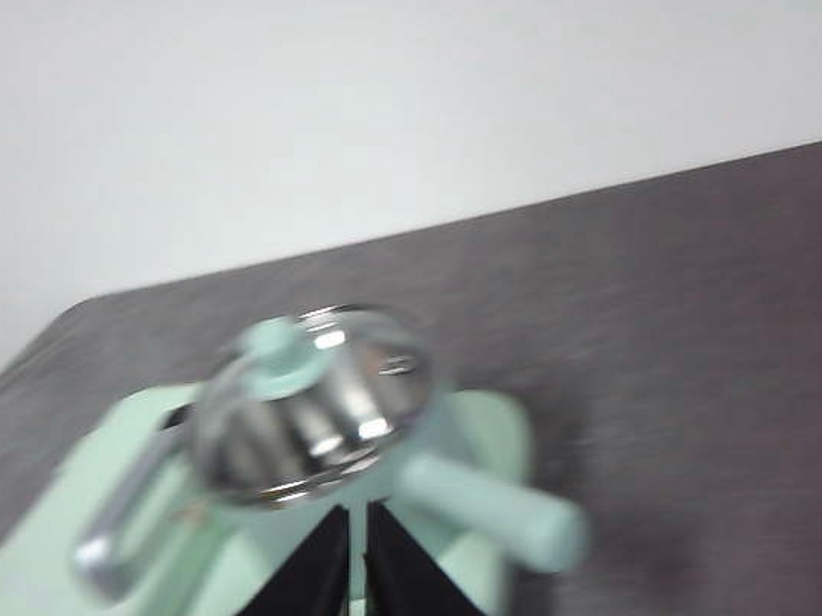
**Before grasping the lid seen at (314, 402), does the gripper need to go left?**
yes

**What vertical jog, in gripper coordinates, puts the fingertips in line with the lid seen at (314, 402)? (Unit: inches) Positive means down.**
3.1

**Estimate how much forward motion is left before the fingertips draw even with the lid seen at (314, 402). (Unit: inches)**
8.9

